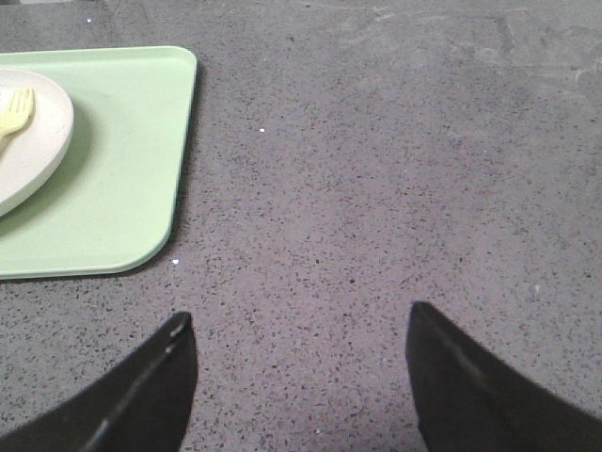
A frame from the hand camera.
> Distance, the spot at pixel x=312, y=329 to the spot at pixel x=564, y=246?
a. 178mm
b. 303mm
a.
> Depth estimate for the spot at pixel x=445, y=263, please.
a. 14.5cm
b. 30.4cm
b.
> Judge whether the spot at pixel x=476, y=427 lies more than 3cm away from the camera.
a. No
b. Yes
b.
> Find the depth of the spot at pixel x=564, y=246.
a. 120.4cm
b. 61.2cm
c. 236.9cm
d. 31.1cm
d.
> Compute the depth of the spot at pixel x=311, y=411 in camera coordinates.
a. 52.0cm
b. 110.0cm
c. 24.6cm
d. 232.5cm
c.
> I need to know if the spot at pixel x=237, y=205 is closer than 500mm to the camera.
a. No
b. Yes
b.
